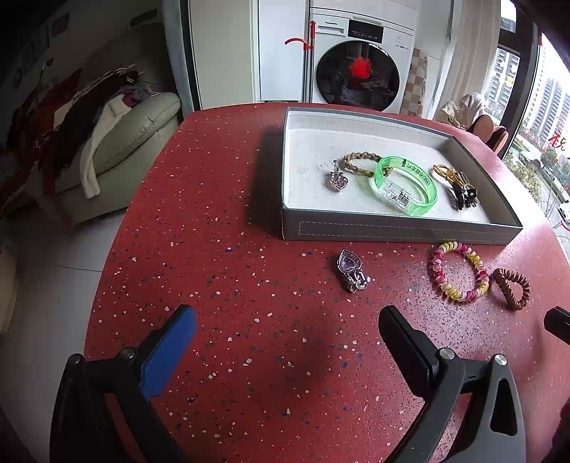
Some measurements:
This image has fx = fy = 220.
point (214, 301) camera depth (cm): 14.6
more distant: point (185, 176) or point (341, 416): point (185, 176)
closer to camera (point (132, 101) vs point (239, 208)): point (239, 208)
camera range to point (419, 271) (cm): 15.8
